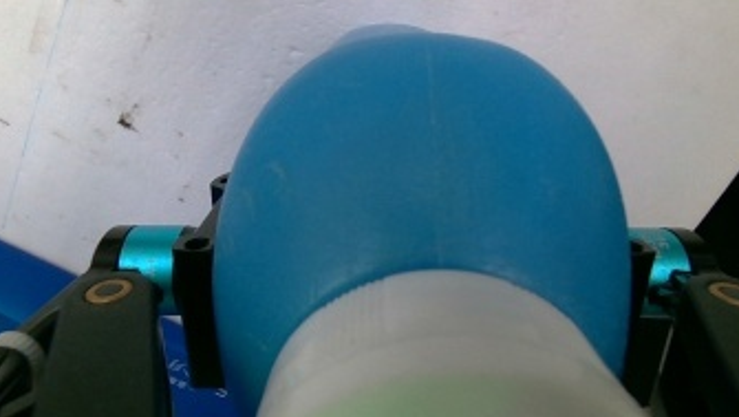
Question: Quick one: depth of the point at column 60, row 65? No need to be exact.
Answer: About 21cm.

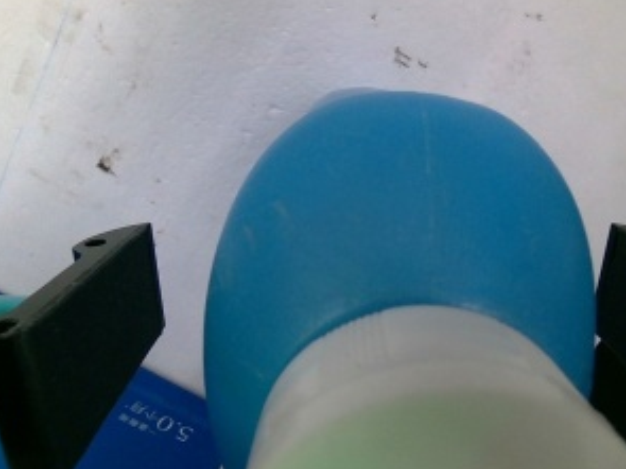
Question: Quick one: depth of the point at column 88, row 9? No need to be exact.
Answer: About 20cm.

